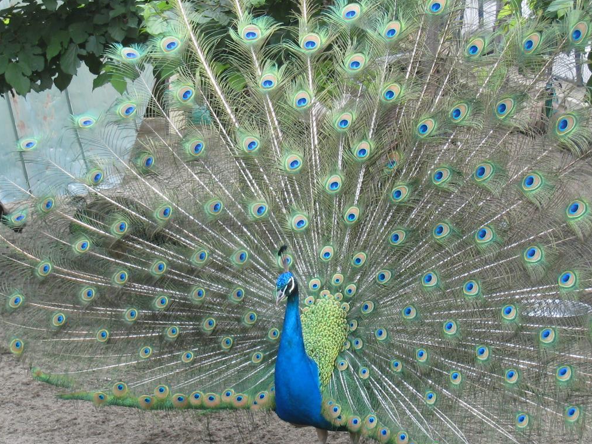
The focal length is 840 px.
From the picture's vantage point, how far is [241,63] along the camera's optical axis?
4.34 meters

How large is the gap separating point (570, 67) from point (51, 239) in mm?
2715

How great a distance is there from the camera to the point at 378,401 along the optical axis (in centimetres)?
383

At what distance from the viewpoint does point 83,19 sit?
6075 millimetres

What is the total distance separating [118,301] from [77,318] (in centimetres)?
23

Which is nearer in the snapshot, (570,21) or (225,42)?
(570,21)

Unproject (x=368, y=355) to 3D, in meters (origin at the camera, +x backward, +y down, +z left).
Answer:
(-3.95, 0.63, -0.34)

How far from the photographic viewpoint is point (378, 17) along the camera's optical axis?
161 inches

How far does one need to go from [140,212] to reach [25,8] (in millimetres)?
2738

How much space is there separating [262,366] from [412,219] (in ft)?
3.38

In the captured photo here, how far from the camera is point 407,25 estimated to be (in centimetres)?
400

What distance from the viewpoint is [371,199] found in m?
4.07

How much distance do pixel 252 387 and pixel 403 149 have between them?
1359mm

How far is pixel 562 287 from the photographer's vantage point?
3668 millimetres

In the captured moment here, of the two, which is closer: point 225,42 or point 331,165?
point 331,165

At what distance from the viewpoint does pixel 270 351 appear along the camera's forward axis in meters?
4.17

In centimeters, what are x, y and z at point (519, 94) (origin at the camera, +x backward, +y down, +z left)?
(-386, -59, -102)

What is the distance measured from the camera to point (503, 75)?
3891 mm

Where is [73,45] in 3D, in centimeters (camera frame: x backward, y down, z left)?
(-592, -125, 158)

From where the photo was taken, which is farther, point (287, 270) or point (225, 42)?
point (225, 42)

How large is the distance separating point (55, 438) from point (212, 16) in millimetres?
2566
